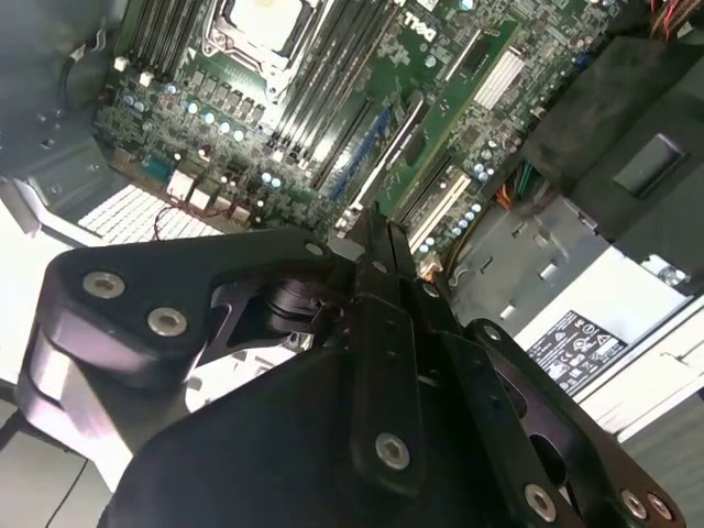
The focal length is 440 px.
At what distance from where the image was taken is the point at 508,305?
0.297 m

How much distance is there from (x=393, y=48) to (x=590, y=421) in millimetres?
302

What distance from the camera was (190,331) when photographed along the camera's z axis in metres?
0.074

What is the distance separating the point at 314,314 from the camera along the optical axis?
0.117 metres

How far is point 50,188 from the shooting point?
0.884 ft

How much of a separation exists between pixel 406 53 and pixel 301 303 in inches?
10.88

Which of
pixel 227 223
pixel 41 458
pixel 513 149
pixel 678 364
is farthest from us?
pixel 41 458

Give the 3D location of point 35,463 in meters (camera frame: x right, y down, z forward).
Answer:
(-1.001, 0.646, 1.371)

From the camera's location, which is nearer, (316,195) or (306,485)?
(306,485)

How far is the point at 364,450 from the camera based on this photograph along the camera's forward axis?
64 mm

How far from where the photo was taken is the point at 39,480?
137.4cm

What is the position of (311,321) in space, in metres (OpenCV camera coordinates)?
(-0.010, 0.016, 0.117)

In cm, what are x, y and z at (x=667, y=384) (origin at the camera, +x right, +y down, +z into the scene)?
(37.1, 14.5, 50.4)

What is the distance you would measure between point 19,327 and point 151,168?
29.9cm

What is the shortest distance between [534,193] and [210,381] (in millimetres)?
400

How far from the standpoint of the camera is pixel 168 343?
70mm

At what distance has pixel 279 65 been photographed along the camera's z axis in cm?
33.0

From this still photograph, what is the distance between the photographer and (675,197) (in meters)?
0.221

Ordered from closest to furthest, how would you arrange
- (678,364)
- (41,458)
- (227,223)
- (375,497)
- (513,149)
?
(375,497) → (513,149) → (227,223) → (678,364) → (41,458)

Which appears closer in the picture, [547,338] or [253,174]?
[547,338]

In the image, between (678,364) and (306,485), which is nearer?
(306,485)

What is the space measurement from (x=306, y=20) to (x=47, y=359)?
31.1cm

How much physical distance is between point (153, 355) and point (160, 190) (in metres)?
0.331
